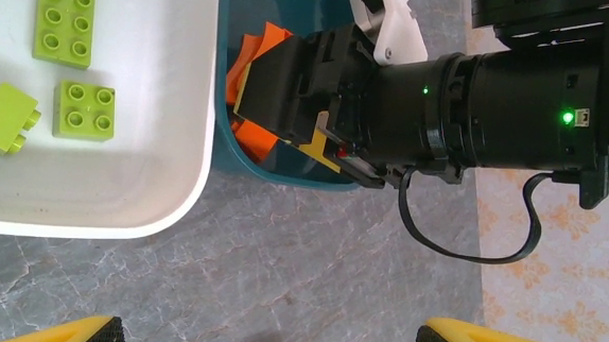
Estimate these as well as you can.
### Is the lime green brick located at (65, 11) farther from the left or right edge of the photo?
Right

### Suppose you trimmed away the right half of the picture. Would most of the white tub located at (122, 187) remain?
Yes

### To measure how far the lime green brick located at (65, 11) is from the gripper, holding the tape's zero end at the lime green brick located at (65, 11), which way would the tape run as seen from the camera, right or left?
Right

